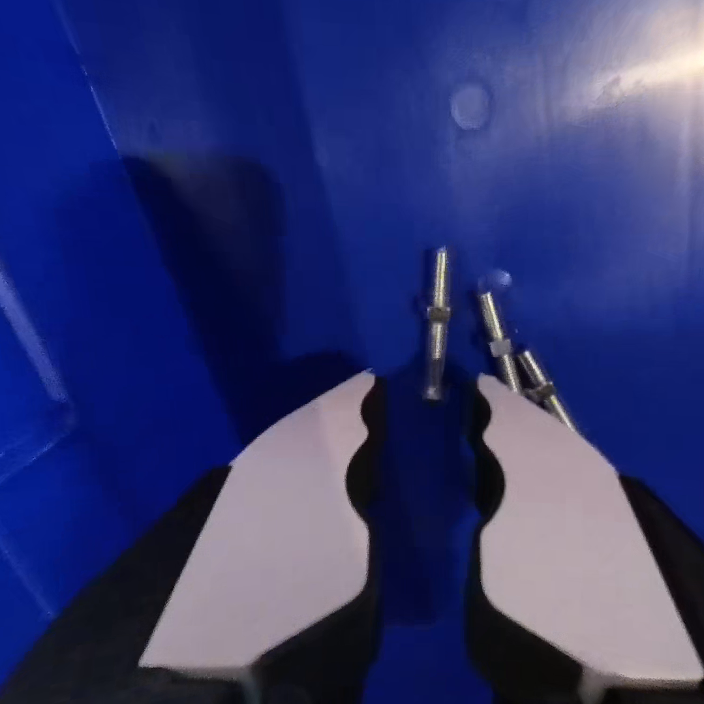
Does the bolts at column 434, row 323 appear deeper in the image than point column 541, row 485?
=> yes
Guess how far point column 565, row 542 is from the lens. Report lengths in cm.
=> 7.3 cm.
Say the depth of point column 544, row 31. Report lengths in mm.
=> It's about 128 mm away.
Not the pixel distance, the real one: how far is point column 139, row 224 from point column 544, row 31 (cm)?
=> roughly 11.3 cm
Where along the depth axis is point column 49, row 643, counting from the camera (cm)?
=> Depth: 6.7 cm.
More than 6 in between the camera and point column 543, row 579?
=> no
